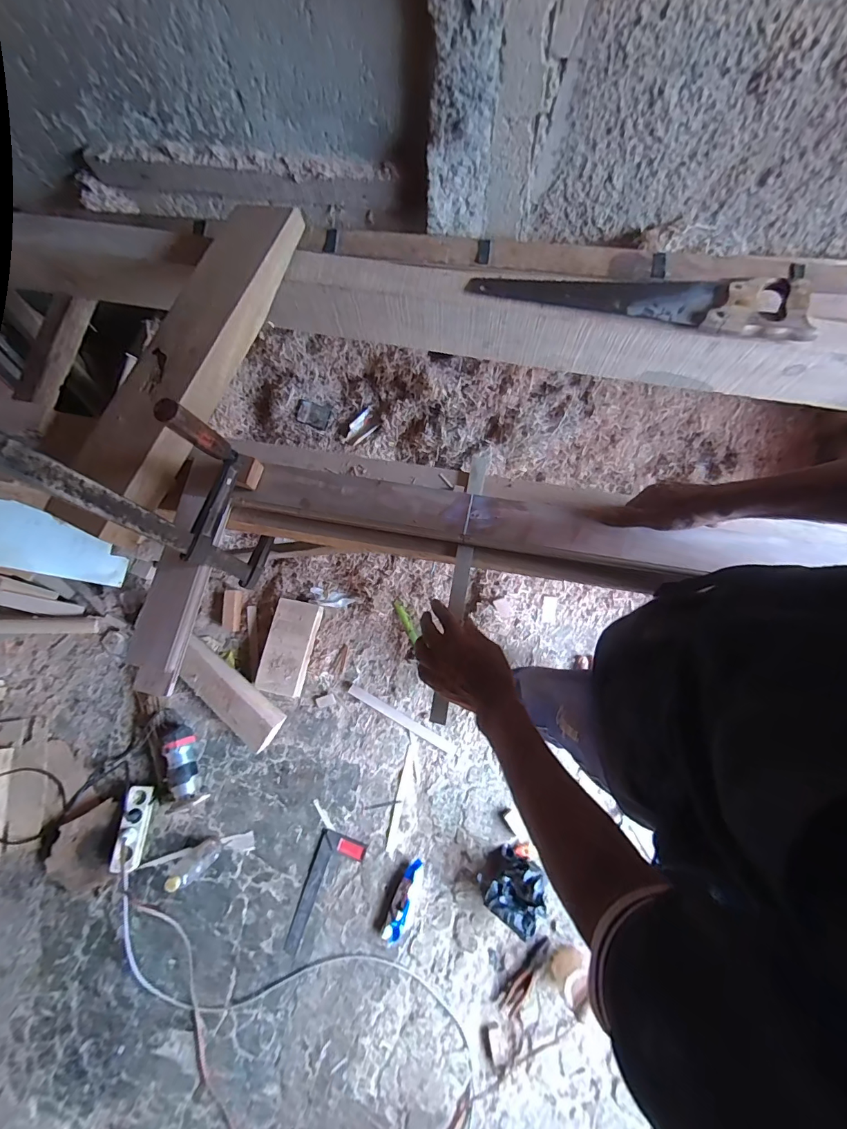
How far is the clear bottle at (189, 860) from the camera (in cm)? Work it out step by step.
Edge pixels: (165, 892), (220, 839)
True size ≈ 18.9 cm
Size in the image = √((220 - 165)² + (892 - 839)²) = 76 px
Focal length ≈ 420 px
Distance = focal length · true size / size in the image = 420 · 18.9 / 76 = 104.4 cm
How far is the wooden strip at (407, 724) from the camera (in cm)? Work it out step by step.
Edge pixels: (348, 687), (454, 751)
True size ≈ 35.5 cm
Size in the image = √((454 - 348)² + (751 - 687)²) = 124 px
Distance = focal length · true size / size in the image = 420 · 35.5 / 124 = 120.2 cm
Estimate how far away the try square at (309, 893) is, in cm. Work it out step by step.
Edge pixels: (342, 834), (293, 955)
True size ≈ 34.5 cm
Size in the image = √((342 - 293)² + (955 - 834)²) = 131 px
Distance = focal length · true size / size in the image = 420 · 34.5 / 131 = 110.6 cm
